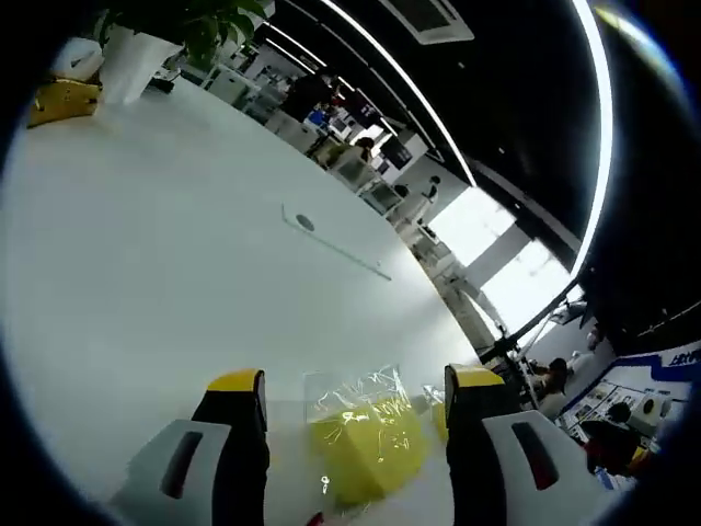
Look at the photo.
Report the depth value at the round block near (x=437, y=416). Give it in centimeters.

26 centimeters, roughly.

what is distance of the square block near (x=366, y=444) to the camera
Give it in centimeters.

Around 11 centimeters.

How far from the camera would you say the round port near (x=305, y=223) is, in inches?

It's about 16 inches away.

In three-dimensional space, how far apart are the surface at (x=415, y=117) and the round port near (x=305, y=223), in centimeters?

About 624 centimeters, straight-line.

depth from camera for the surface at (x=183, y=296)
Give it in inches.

I'd estimate 5 inches.

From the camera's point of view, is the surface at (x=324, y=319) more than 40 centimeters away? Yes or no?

no

